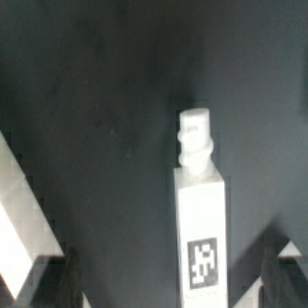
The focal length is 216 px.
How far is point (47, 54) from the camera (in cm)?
15.7
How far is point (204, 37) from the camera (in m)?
0.157
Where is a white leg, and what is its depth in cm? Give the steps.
Position in the image: (201, 220)
Opposite edges: (176, 209), (225, 208)
Apparent size = √((225 - 176)² + (209 - 208)²) = 49 px
True size ≈ 3.2 cm
Distance from the camera = focal length · true size / apparent size = 216 · 3.2 / 49 = 14.1 cm
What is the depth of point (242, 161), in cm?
16.9
